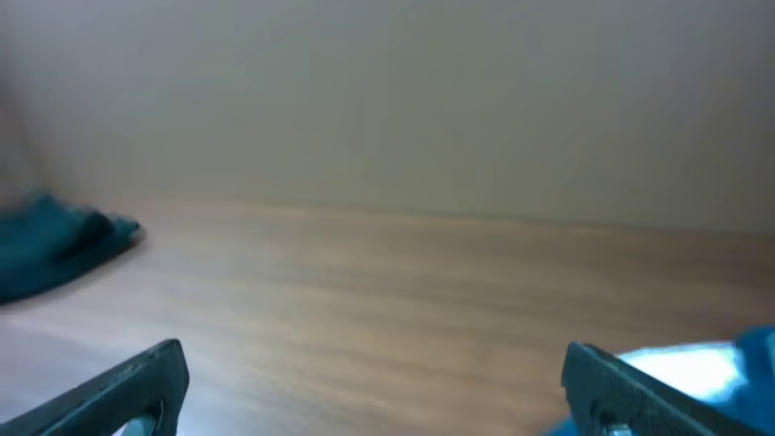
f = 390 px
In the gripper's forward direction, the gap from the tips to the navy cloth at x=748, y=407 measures 5in.
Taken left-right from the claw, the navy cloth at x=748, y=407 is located 10in right.
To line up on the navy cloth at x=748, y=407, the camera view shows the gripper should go down.
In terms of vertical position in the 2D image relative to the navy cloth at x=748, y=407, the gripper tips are further up.
